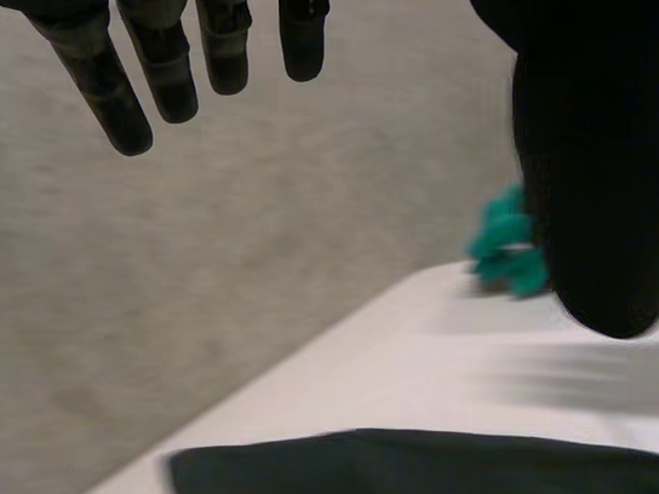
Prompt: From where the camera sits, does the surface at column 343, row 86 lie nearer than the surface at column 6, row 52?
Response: no

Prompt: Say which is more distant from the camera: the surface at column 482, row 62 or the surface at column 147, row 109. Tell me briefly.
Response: I'd go with the surface at column 482, row 62.

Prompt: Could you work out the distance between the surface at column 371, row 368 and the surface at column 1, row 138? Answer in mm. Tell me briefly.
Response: About 517 mm, straight-line.

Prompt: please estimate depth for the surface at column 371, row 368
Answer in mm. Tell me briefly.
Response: Maybe 543 mm.

